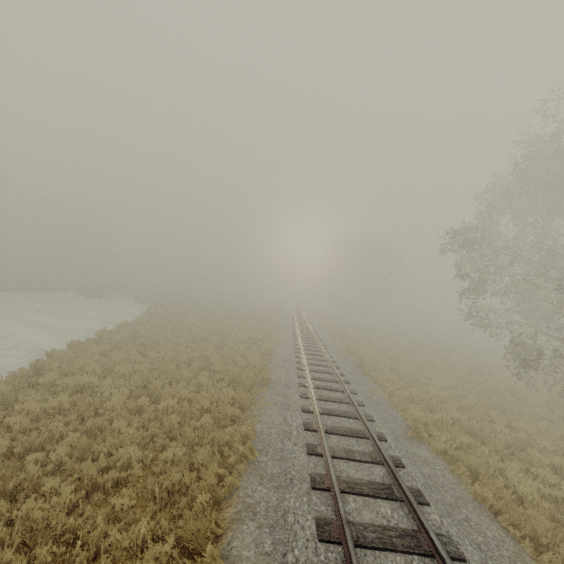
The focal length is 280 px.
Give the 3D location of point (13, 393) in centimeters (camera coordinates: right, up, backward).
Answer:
(-836, -347, -878)

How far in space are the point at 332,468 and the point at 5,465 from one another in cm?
682

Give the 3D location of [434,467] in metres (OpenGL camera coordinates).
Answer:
(4.12, -5.03, -7.65)

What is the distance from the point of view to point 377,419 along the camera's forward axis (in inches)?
390

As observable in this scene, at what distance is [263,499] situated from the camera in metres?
5.75

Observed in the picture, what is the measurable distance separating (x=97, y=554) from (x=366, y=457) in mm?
5882

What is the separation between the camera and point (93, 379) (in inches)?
412

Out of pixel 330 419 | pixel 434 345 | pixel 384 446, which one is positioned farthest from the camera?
pixel 434 345

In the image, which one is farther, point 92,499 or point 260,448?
point 260,448

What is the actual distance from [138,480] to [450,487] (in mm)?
7428

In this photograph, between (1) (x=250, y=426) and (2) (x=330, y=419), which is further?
(2) (x=330, y=419)

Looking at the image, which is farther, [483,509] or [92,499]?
[483,509]

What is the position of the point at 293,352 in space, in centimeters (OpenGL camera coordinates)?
(78, -458, -1845)

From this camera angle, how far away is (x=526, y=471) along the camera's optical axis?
8.67m

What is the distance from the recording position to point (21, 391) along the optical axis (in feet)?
31.4

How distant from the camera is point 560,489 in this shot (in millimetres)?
8031

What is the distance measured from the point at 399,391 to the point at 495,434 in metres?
3.87

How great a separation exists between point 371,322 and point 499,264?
30959mm

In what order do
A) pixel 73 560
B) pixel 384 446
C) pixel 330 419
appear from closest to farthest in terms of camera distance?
1. pixel 73 560
2. pixel 384 446
3. pixel 330 419

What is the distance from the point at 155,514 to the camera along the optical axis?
5.65 metres

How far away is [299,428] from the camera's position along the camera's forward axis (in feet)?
27.9

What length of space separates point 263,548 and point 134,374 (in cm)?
983

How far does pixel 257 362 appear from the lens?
623 inches
